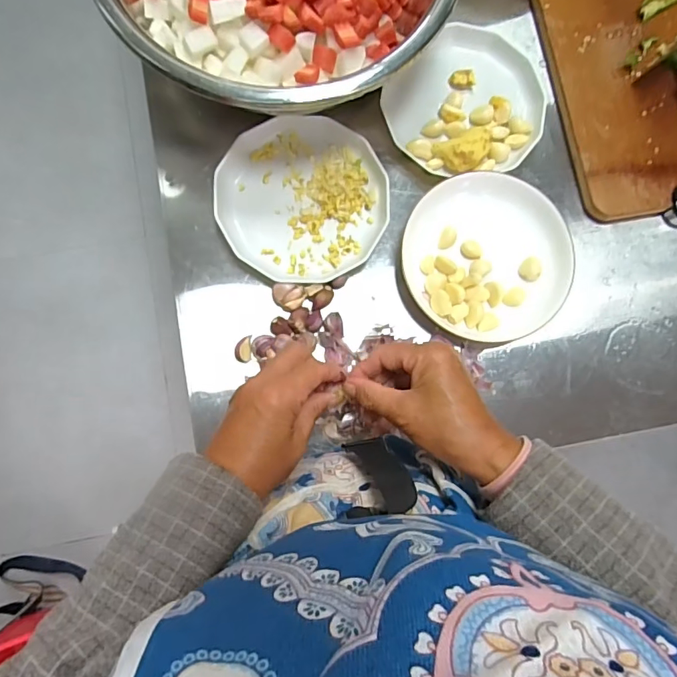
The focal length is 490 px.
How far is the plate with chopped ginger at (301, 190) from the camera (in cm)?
57.5
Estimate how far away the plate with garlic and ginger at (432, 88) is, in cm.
60.1
